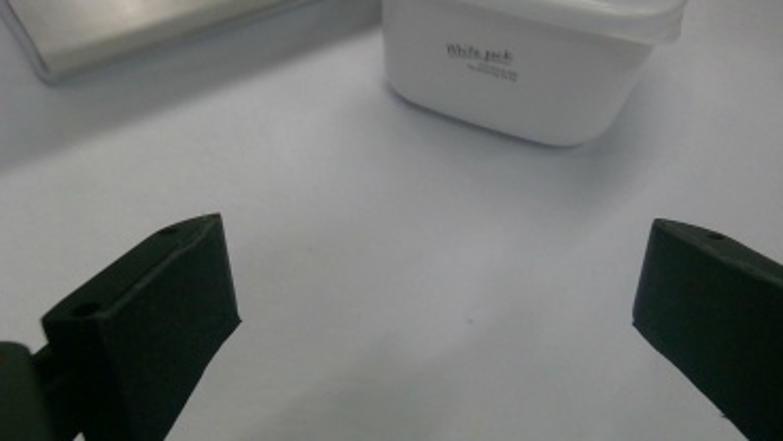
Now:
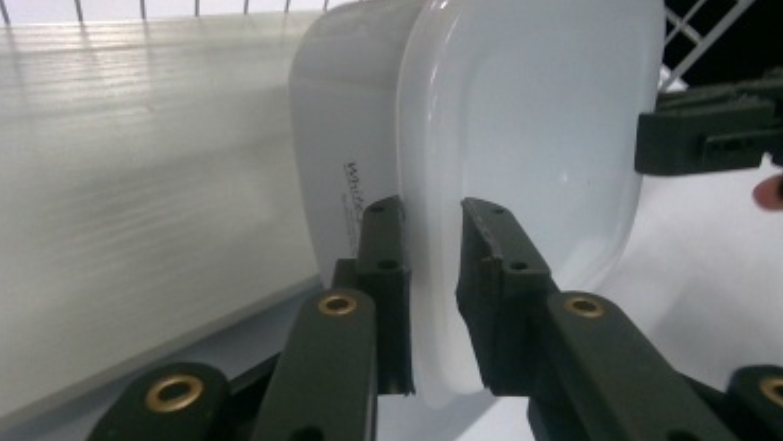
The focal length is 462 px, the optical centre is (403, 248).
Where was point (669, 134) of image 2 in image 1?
moved
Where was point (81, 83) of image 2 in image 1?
out of view
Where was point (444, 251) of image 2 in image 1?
out of view
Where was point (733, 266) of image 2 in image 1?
out of view
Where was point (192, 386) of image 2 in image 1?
on the gripper
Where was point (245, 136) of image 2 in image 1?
out of view
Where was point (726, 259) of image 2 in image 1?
out of view
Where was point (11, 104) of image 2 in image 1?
out of view
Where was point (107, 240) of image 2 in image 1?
out of view
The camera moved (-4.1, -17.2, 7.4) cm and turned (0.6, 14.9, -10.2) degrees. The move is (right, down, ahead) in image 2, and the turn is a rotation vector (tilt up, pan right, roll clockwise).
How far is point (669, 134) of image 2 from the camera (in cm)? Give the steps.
Match in image 1: it moved, so can't triangulate
Depth ≈ 16.4 cm
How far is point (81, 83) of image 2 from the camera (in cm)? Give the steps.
Match in image 1: out of view, so can't triangulate
Depth ≈ 17.8 cm
